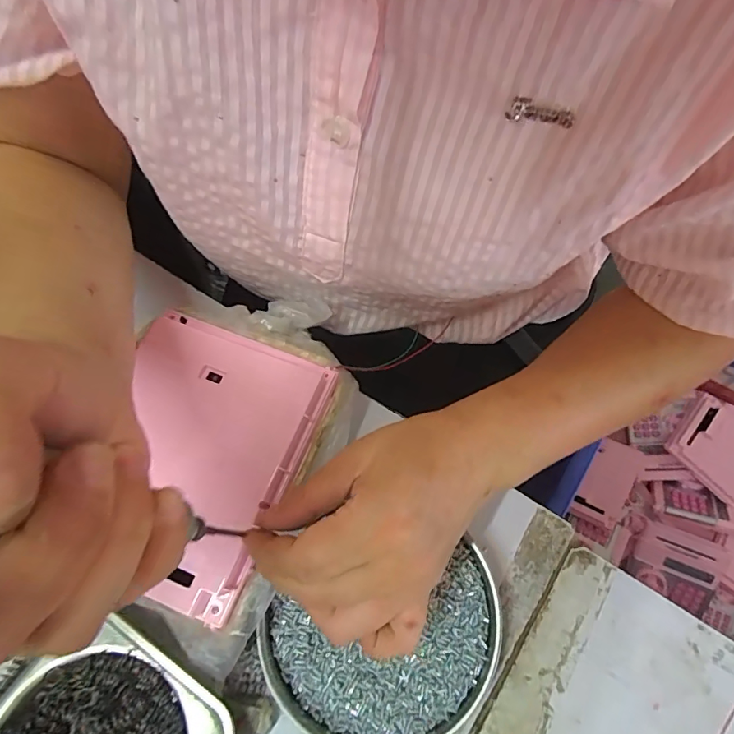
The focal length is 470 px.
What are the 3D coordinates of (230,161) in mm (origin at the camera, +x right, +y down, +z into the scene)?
(-67, -101, 239)

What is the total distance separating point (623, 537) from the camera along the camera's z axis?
2.608 ft

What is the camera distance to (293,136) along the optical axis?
0.783 ft

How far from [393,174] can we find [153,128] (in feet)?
0.377

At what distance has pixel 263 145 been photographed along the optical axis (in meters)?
0.234

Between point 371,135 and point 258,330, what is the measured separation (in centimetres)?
15.2

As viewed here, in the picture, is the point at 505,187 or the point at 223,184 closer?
the point at 505,187

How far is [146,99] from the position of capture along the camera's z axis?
0.723ft

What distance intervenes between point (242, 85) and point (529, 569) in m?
0.307

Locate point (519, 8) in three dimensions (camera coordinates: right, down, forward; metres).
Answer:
(0.055, -0.129, 0.175)

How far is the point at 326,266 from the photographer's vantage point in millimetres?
294

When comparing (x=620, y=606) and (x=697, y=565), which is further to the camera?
(x=697, y=565)

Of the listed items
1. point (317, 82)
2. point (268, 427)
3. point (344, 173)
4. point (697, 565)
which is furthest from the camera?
point (697, 565)

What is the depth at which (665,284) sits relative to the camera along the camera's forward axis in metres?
0.283

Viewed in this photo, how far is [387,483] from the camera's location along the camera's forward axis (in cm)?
20.1

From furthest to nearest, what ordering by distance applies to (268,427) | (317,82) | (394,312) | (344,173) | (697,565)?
(697,565), (394,312), (268,427), (344,173), (317,82)

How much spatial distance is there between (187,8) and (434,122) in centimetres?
10.8

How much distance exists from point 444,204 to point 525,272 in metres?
0.063

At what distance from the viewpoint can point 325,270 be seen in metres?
0.299

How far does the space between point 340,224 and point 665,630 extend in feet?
0.990

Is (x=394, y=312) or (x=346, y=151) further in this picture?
(x=394, y=312)

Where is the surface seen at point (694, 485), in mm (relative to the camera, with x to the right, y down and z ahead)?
(595, 215, 834)

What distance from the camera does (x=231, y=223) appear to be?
28.7 centimetres
